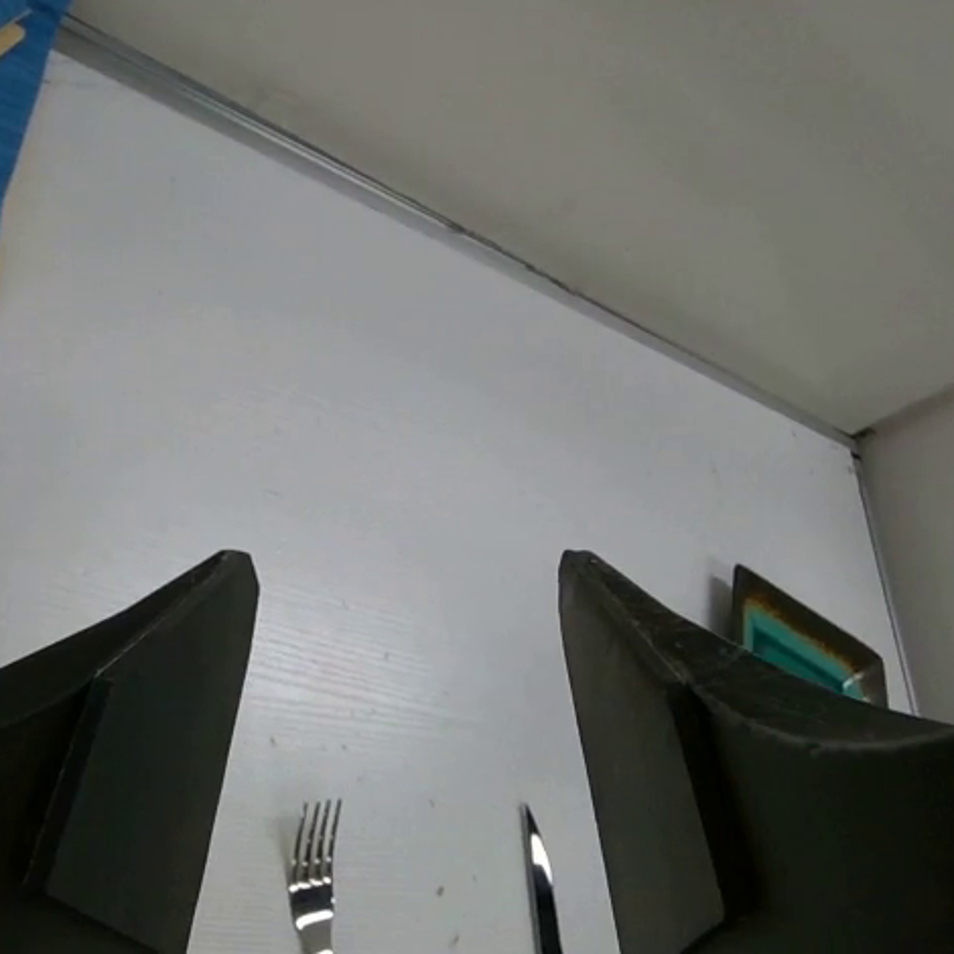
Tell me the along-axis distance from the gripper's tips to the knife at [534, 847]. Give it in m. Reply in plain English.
To be level with the knife at [534, 847], the gripper must still advance 0.050 meters.
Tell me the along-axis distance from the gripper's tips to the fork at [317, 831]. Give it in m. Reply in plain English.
To be level with the fork at [317, 831], the gripper must still advance 0.038 meters.
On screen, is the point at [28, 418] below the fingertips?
No.
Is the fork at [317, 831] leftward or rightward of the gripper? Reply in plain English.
Compared with the jaws, the fork at [317, 831] is off to the left.
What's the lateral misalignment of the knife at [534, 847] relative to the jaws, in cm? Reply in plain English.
Taken left-right from the claw, the knife at [534, 847] is located 6.9 centimeters right.
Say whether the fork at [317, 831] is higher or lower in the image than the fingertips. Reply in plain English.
In the image, the fork at [317, 831] appears lower than the fingertips.
